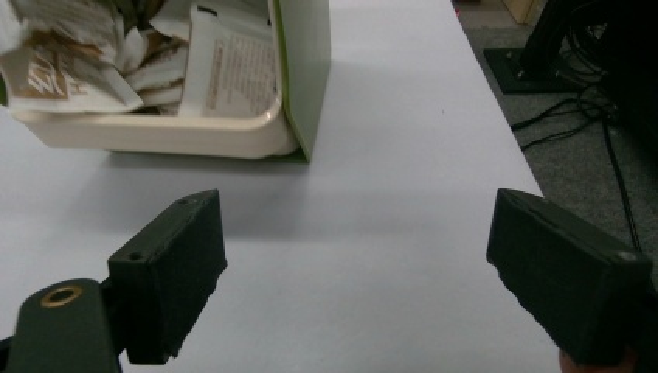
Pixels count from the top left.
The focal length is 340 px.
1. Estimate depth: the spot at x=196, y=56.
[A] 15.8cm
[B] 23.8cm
[A] 15.8cm
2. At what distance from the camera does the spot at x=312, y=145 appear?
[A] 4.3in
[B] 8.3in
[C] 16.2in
[B] 8.3in
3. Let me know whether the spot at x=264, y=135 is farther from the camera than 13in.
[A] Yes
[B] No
[B] No
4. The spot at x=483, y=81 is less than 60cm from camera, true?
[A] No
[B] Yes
[B] Yes
